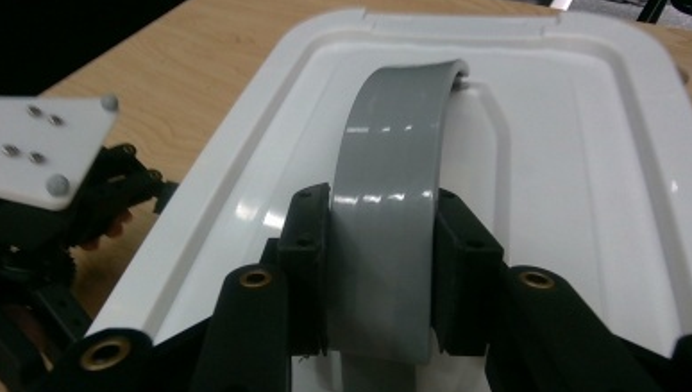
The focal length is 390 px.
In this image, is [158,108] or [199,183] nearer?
[199,183]

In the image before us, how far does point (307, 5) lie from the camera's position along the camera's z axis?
1.612 ft

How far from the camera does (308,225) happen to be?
0.273 feet

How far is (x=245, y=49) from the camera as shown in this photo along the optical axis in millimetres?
442

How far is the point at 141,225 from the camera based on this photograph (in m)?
0.30

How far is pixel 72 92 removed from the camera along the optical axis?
0.42m

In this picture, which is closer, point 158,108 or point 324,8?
point 158,108

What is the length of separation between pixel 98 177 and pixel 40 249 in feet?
0.17

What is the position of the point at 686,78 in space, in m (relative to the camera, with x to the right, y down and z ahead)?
(0.300, -0.104, 0.352)

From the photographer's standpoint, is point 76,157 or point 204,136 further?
point 204,136

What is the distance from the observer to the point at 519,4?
1.481ft

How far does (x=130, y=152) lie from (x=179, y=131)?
146mm

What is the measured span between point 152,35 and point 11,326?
0.44 m

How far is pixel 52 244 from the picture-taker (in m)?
0.17

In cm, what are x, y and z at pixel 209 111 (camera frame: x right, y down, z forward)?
(-13.3, -8.2, 37.6)

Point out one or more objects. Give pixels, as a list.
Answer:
- white lid [572,157]

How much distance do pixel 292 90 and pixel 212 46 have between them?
284 mm

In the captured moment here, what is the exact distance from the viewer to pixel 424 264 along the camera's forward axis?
0.09 meters
